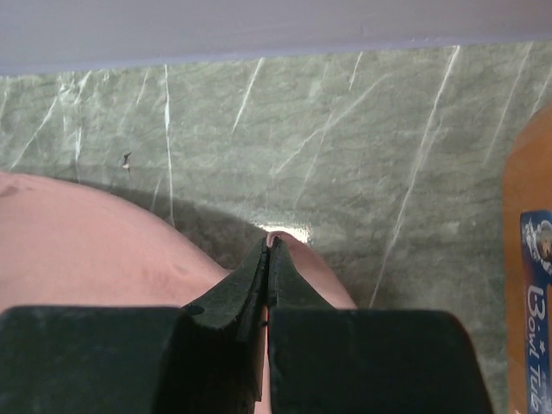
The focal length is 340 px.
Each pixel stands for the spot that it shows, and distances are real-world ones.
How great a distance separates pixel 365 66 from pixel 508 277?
17.7 centimetres

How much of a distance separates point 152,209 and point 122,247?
42 mm

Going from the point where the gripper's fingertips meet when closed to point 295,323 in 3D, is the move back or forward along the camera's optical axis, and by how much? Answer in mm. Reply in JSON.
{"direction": "back", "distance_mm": 116}

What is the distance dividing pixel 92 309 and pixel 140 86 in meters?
0.32

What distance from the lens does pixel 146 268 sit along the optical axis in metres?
0.29

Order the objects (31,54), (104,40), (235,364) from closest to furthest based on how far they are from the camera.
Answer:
(235,364), (104,40), (31,54)

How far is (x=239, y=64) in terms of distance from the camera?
0.29 m

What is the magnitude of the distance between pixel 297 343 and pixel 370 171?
233 mm

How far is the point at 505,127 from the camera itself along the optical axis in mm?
231

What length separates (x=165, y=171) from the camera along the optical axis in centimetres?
29.8

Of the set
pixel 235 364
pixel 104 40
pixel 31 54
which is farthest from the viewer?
pixel 31 54

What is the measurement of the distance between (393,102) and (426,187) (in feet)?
0.22

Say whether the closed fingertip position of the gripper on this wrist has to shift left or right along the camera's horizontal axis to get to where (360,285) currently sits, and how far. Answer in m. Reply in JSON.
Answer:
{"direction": "right", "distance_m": 0.062}

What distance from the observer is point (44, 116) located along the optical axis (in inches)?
13.33

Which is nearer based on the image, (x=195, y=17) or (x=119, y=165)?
(x=195, y=17)

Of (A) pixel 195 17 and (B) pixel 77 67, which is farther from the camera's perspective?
(B) pixel 77 67

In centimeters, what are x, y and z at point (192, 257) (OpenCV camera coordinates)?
(-7.4, 4.3, 27.9)

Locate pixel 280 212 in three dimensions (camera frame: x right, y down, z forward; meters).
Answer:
(-0.002, 0.006, 0.268)

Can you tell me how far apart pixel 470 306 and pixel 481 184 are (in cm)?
8.4

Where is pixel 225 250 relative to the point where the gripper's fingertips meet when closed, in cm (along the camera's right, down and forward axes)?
(-4.2, 1.9, 12.9)

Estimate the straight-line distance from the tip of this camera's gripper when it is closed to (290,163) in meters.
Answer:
0.13

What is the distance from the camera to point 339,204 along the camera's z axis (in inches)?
10.11

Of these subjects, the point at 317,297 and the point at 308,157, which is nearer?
the point at 317,297

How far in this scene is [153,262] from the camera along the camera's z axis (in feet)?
0.96

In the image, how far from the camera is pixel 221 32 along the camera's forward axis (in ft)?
0.84

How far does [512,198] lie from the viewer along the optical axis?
18.9cm

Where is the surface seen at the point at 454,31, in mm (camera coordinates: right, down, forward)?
(121, -122, 235)
